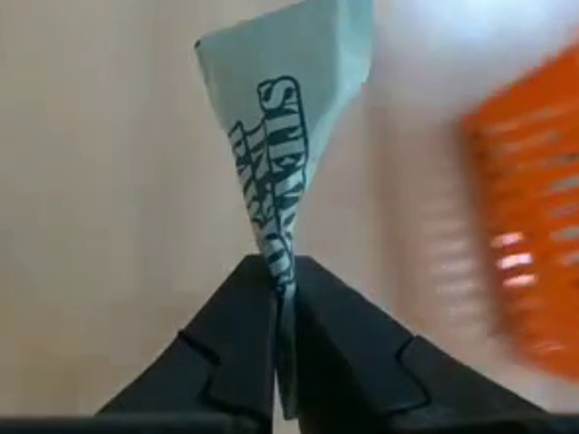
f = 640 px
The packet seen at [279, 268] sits 4 inches from the camera.
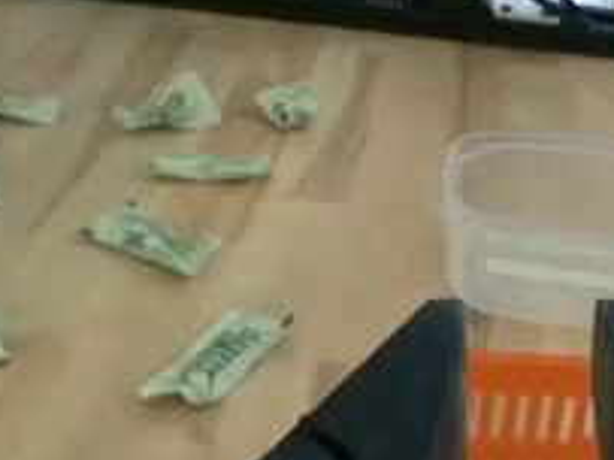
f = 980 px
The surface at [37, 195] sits 19 inches from the camera.
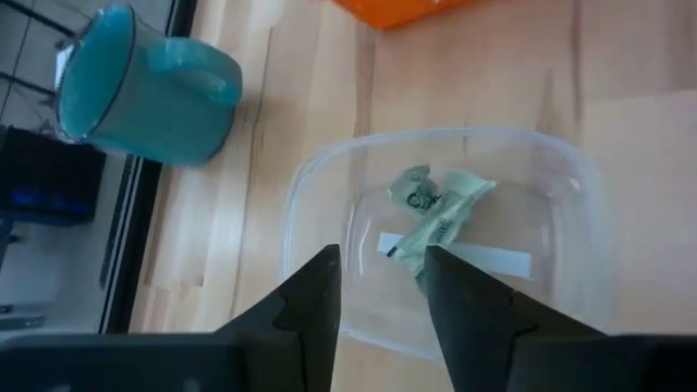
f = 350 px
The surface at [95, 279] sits 81 inches from the camera.
